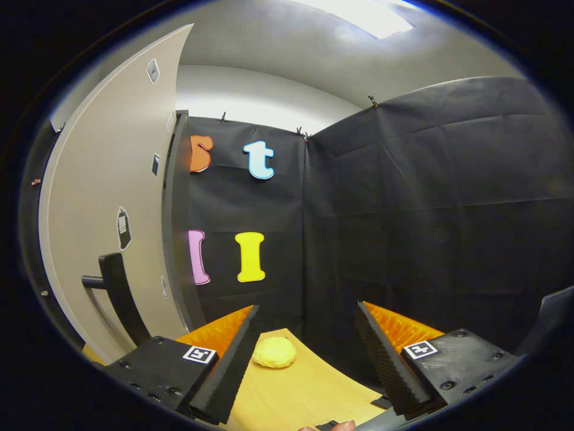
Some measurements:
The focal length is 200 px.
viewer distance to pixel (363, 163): 72.1 cm.
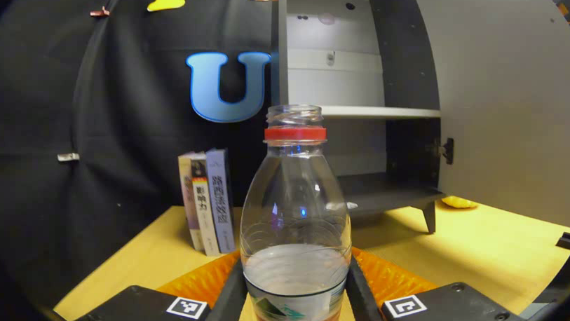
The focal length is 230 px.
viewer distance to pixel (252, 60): 73.6 cm.
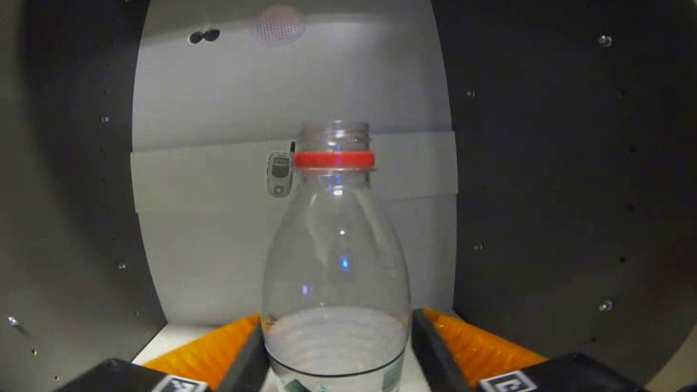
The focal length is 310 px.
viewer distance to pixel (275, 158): 27.9 cm.
